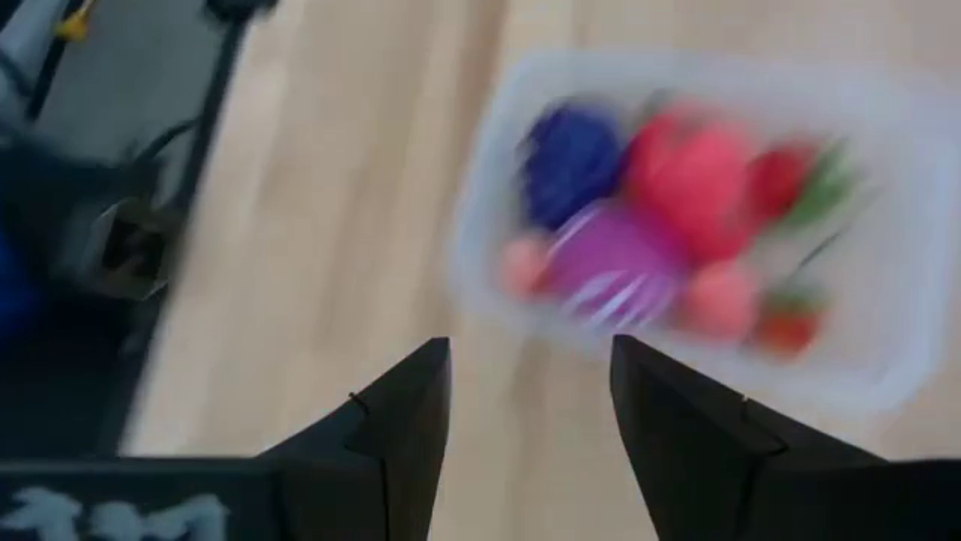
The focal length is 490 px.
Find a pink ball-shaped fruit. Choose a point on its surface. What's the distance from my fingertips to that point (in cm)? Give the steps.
Where the fingertips would meet: pixel (529, 355), depth ≈ 10.9 cm
Pink ball-shaped fruit: pixel (723, 293), depth ≈ 19.2 cm
Forward = object depth - fingertip depth = 19.2 - 10.9 = 8.3 cm
Right of the fingertips ≈ 8.5 cm
Down from the fingertips ≈ -1.0 cm
Total distance = √(forward² + right² + down²) = √(8.3² + 8.5² + (-1.0)²) = 11.9 cm
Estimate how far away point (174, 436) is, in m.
0.274
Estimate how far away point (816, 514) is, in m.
0.048
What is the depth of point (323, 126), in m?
0.296
